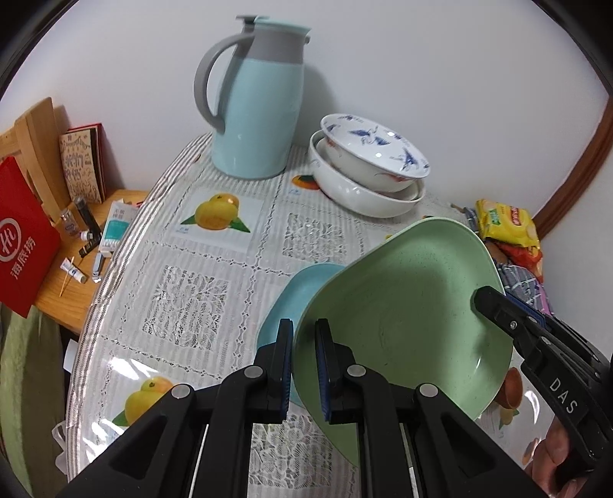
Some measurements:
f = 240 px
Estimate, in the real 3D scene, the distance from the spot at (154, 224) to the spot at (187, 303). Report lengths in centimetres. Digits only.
11.8
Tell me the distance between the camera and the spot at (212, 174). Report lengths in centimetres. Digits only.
31.4
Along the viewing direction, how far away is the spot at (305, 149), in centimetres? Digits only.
41.3
